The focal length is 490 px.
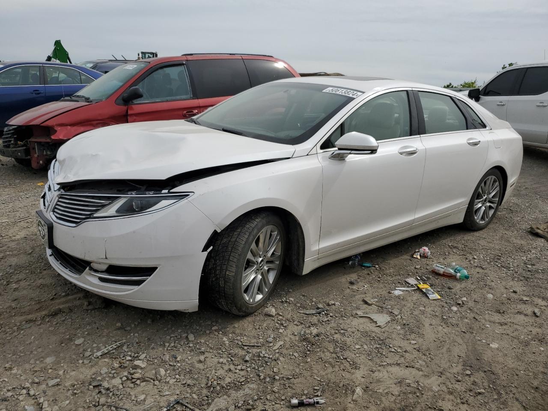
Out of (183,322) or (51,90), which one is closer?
(183,322)

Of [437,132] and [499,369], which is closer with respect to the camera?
[499,369]

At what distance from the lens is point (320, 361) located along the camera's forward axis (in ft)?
9.64

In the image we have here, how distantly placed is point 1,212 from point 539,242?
5.79 m

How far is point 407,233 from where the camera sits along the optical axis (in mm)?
4406

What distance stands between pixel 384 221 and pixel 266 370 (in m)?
1.76

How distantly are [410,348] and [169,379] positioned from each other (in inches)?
60.0

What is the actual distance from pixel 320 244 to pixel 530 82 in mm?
7208

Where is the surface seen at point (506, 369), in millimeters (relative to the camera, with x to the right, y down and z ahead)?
(1421, 1005, 2973)

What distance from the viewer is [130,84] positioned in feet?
22.0

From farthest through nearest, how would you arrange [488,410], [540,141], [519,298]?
[540,141] > [519,298] > [488,410]

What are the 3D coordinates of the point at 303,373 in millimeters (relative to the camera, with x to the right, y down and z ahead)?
(170, 979, 2822)

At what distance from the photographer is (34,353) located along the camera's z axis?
2855 mm

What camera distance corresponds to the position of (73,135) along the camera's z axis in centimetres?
650

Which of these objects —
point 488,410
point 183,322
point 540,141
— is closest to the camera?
point 488,410

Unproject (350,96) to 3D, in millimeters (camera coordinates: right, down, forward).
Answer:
(617, -879, 3902)

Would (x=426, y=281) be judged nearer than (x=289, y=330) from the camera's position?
No

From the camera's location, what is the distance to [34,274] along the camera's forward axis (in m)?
3.77

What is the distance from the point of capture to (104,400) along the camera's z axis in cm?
253

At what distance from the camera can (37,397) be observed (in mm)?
2516

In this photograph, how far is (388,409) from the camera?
8.44 feet

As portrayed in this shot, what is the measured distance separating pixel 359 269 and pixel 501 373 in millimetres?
1518

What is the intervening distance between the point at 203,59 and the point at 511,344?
5.56m
